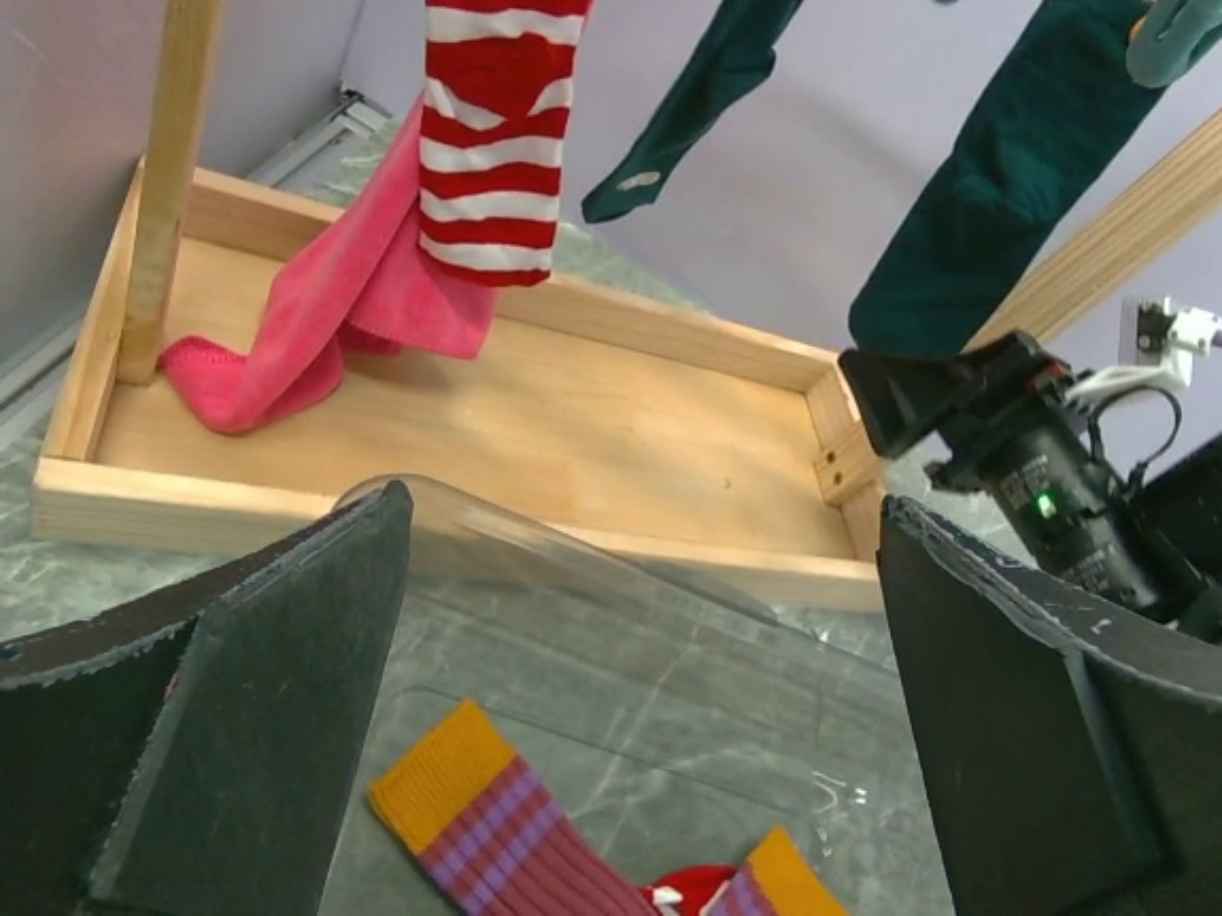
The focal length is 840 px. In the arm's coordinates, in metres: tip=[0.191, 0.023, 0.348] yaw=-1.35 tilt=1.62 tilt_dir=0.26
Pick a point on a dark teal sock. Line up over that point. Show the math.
Dark teal sock: at (1059, 107)
Spot straight below the gripper: (256, 894)
Error right in the image ≈ 0.213 m
Error up in the image ≈ 0.323 m
Image right, in the arm's axes = (cos(yaw), sin(yaw)) = (cos(-1.35), sin(-1.35)) = (0.219, -0.976)
Image up, in the arm's axes = (-sin(yaw), cos(yaw)) = (0.976, 0.219)
Move = error right × image right + error up × image up = 0.213 × (0.219, -0.976) + 0.323 × (0.976, 0.219) = (0.362, -0.137) m
Target = tip + move = (0.191, 0.023) + (0.362, -0.137) = (0.553, -0.114) m
Distance to move = √(0.362² + (-0.137)²) = 0.387 m
Lined up to begin with (within 0.02 m)? 0.387 ≥ 0.02, so no
